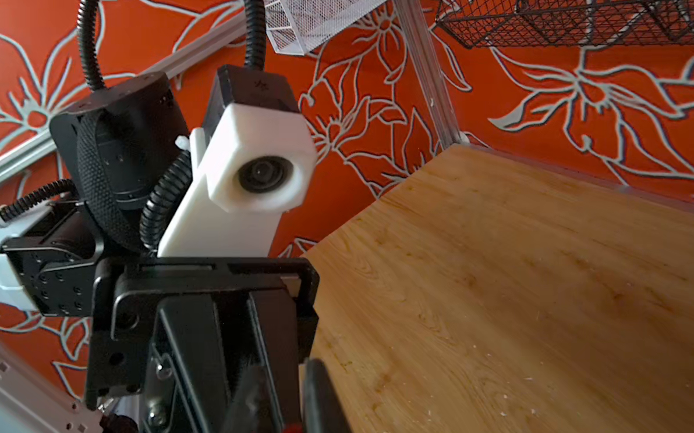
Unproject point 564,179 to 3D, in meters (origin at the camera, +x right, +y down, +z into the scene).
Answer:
(0.344, -0.063, 0.696)

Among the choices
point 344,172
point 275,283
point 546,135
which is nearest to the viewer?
point 275,283

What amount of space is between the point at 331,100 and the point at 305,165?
26.30 inches

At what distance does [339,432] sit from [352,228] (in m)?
0.739

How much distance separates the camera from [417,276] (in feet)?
2.135

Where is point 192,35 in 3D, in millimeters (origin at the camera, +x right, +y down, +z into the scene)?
(-268, -293, 613)

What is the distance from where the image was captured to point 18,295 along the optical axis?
276mm

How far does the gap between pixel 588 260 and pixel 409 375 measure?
10.62 inches

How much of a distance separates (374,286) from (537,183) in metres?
0.319

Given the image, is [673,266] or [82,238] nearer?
[82,238]

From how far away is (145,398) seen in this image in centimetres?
17.7

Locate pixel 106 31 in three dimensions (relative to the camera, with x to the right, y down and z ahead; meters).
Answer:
(-0.388, -0.279, 0.550)

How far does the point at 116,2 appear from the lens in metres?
0.542

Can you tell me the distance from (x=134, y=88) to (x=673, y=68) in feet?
1.955

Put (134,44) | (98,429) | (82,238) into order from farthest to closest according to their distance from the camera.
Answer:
(134,44)
(98,429)
(82,238)

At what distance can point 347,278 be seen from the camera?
2.332ft

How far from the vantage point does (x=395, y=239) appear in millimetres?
741

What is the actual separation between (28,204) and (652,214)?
71.5 cm

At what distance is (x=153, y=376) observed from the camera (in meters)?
0.171

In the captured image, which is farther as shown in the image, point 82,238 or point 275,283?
point 82,238

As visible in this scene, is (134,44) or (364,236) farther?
(364,236)

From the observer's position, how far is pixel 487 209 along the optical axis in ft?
2.322

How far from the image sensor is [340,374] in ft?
1.874
